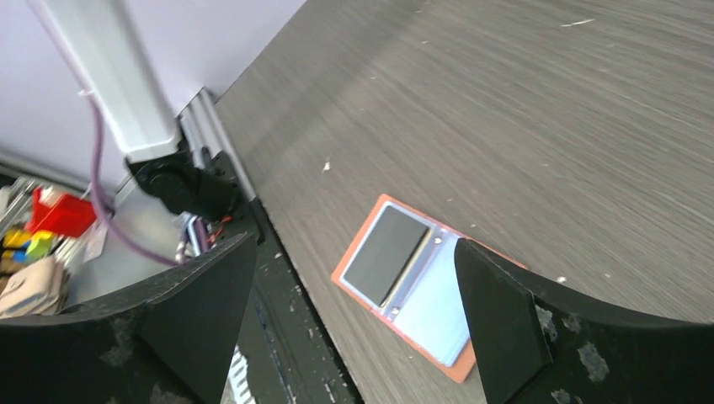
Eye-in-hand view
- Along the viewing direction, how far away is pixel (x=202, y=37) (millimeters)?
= 645
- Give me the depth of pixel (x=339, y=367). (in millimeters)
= 341
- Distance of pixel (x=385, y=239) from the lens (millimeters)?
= 352
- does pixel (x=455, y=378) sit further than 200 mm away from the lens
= Yes
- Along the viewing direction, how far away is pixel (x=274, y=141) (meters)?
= 0.520
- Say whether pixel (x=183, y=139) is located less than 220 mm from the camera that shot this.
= No
